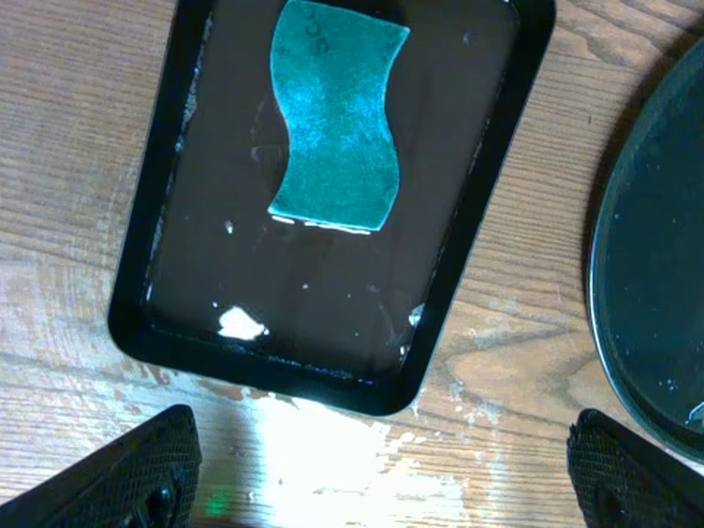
The vertical direction in the picture that takes the sponge at (338, 46) to the rectangular black tray at (346, 294) is down.
Looking at the sponge at (338, 46), you'd find the gripper off to the right in this shot.
As seen in the photo, from the gripper the rectangular black tray at (346, 294) is off to the left.
